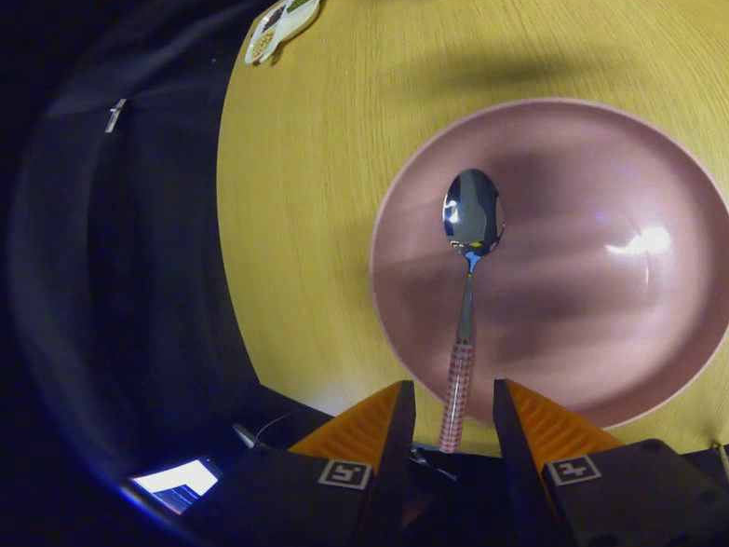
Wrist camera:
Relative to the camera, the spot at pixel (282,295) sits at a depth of 33cm.
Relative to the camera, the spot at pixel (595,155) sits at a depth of 11cm.
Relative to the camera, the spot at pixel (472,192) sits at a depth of 16cm.
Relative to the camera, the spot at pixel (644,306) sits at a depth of 11cm.
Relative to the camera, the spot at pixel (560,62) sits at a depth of 11cm.
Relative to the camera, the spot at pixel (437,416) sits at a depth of 22cm.
